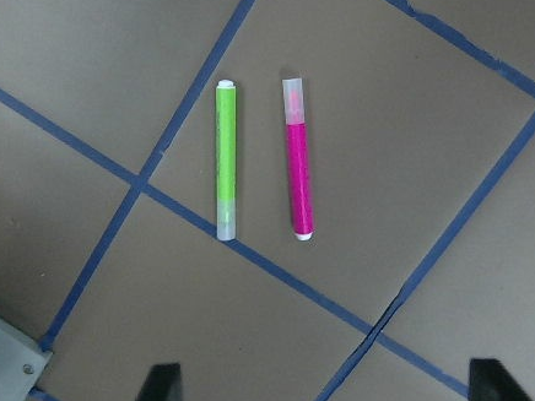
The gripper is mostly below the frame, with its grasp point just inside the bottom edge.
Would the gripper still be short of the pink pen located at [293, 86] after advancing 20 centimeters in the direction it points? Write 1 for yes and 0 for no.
1
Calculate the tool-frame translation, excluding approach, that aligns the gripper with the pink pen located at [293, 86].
left: 0.3 centimeters; up: 9.7 centimeters
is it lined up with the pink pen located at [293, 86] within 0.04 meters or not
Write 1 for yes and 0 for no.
0
